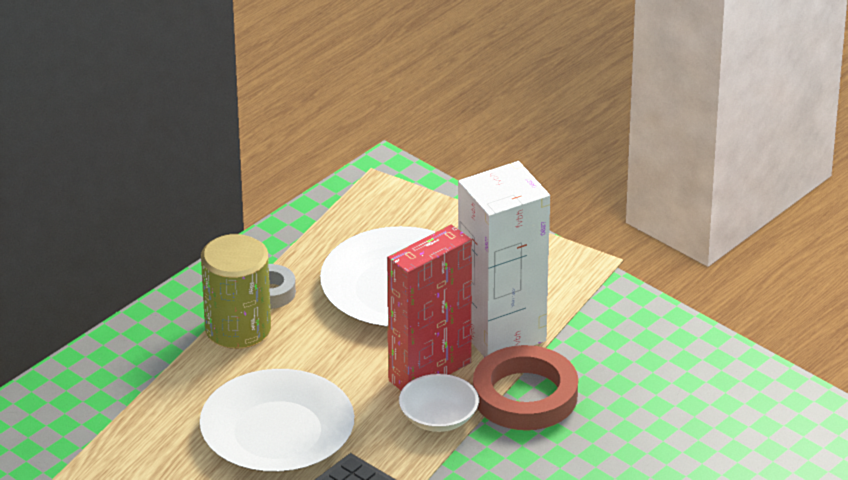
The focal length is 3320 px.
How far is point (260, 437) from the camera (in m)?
3.566
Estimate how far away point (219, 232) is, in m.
4.285
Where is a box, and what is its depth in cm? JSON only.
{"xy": [429, 307], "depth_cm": 356.9}
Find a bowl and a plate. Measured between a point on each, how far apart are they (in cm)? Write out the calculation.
Bowl: at (438, 402), depth ~ 361.0 cm
Plate: at (277, 419), depth ~ 358.9 cm
Difference in the image plane ~ 17.5 cm
Depth difference = 361.0 - 358.9 = 2.1 cm
Total distance = sqrt(difference in the image plane**2 + depth difference**2) = sqrt(17.5**2 + 2.1**2) = 17.6 cm
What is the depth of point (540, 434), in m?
3.579
